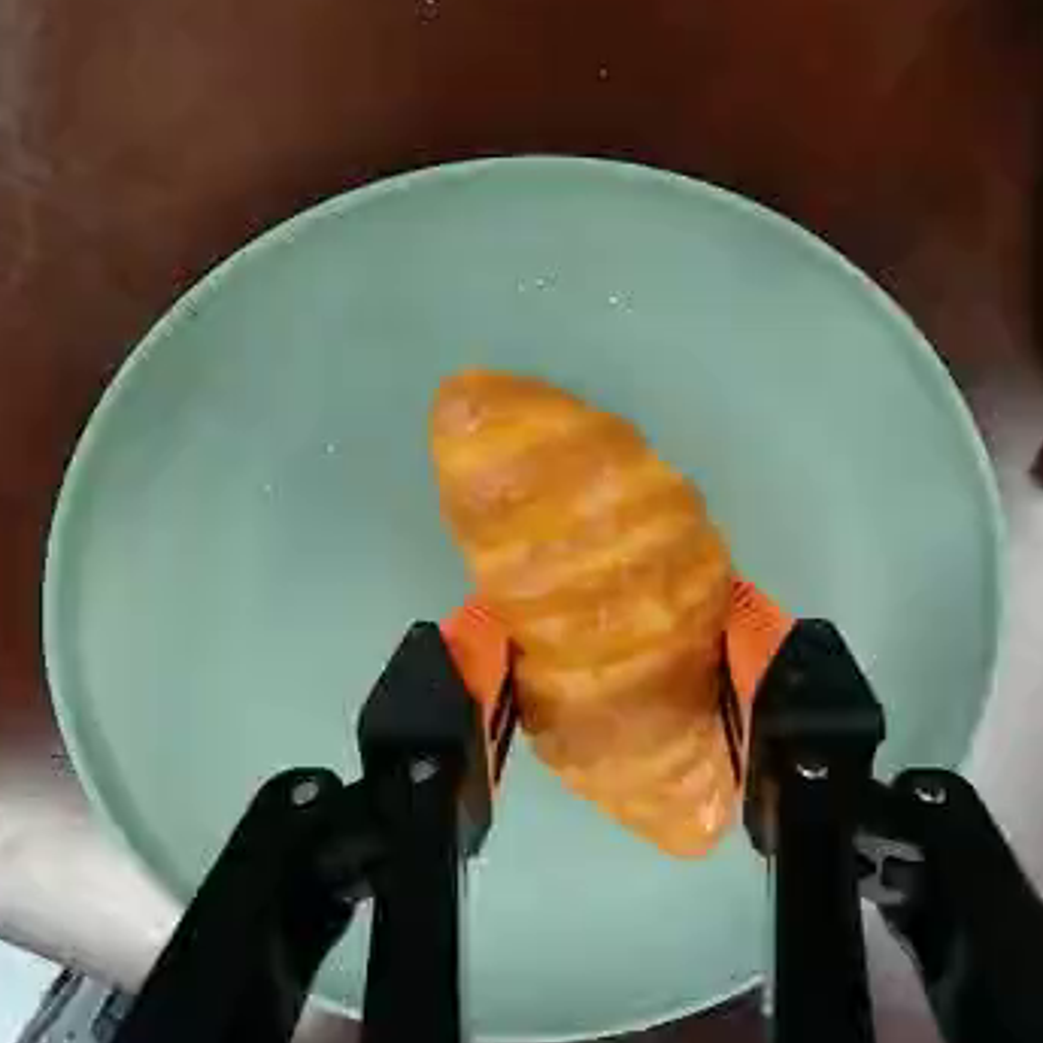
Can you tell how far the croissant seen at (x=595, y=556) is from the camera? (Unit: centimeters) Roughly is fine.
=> Around 15 cm
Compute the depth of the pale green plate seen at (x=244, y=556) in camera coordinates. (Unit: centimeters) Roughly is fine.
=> Around 19 cm
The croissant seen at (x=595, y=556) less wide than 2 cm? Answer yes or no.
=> No
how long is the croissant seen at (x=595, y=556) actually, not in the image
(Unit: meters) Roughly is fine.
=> Around 0.12 m
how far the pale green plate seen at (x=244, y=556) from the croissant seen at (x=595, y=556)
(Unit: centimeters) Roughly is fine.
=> Around 11 cm
